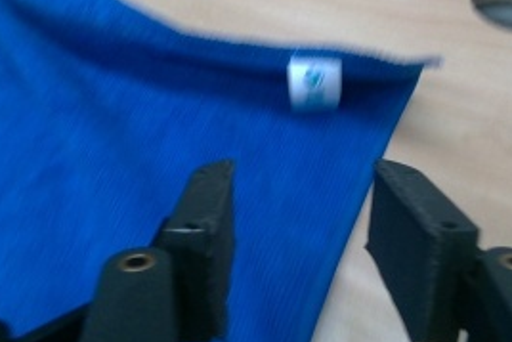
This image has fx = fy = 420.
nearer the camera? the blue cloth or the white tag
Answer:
the white tag
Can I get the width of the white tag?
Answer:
0.022 meters
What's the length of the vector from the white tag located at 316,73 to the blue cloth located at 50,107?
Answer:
0.132 meters
